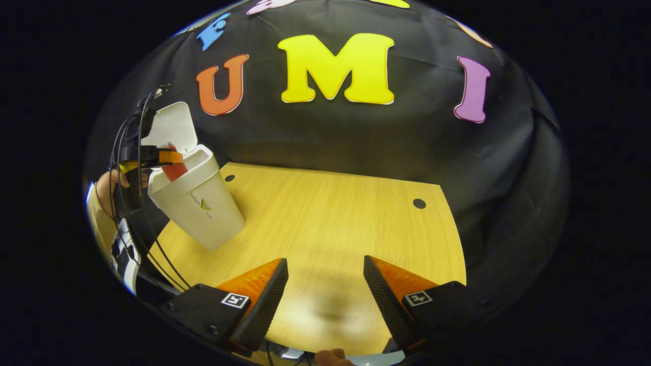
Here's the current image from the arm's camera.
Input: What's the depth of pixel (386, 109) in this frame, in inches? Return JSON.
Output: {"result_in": 17.6}
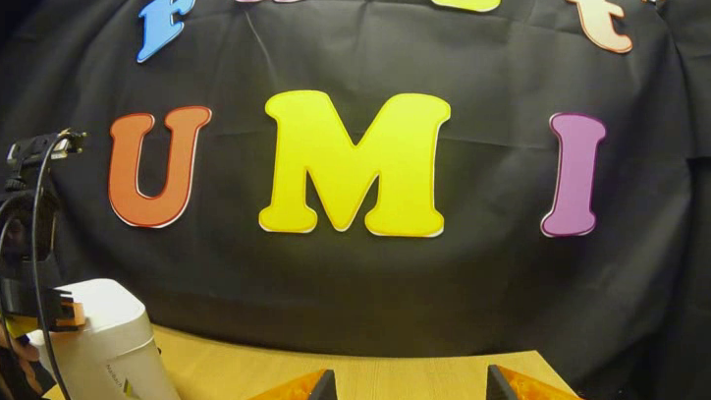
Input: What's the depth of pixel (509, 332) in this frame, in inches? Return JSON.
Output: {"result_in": 25.9}
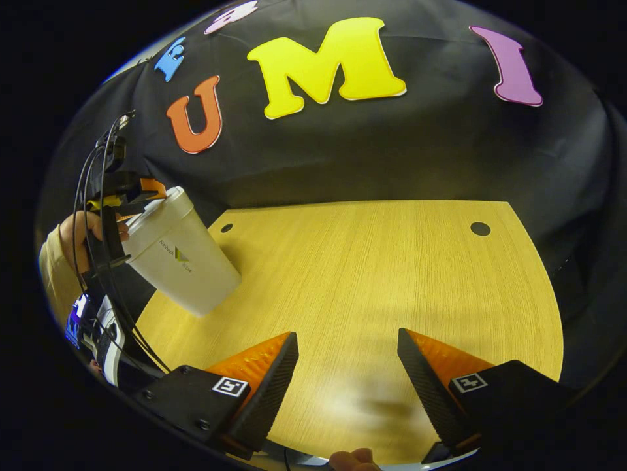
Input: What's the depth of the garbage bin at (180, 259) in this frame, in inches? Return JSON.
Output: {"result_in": 15.3}
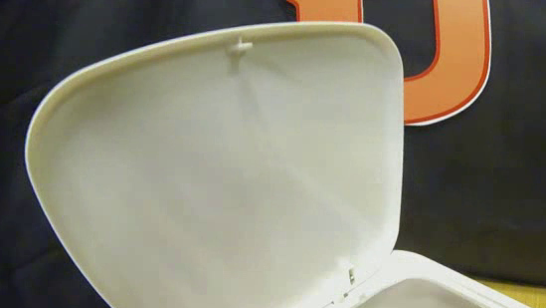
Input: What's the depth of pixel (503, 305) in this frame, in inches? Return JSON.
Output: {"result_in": 5.1}
